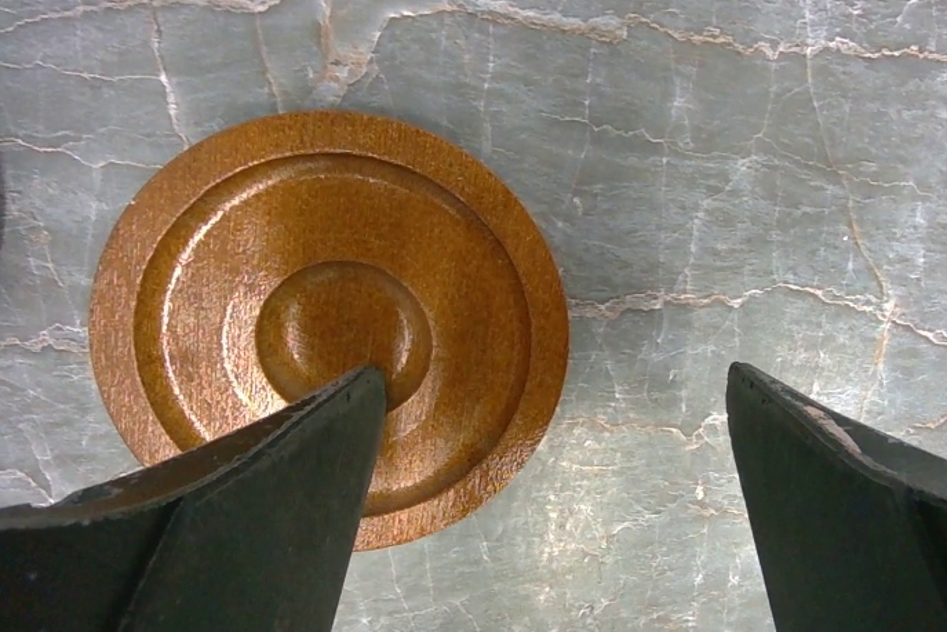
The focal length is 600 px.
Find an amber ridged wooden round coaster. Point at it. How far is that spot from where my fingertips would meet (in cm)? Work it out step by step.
Where the fingertips would meet: pixel (551, 377), depth ≈ 14.9 cm
Amber ridged wooden round coaster: pixel (328, 249), depth ≈ 14.2 cm
Forward = object depth − fingertip depth = 14.2 − 14.9 = -0.7 cm
Right of the fingertips ≈ -5.3 cm
Down from the fingertips ≈ -3.1 cm
Distance = √(forward² + right² + down²) = √((-0.7)² + (-5.3)² + (-3.1)²) = 6.2 cm
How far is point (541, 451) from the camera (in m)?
0.170
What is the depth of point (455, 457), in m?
0.159
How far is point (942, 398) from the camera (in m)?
0.190
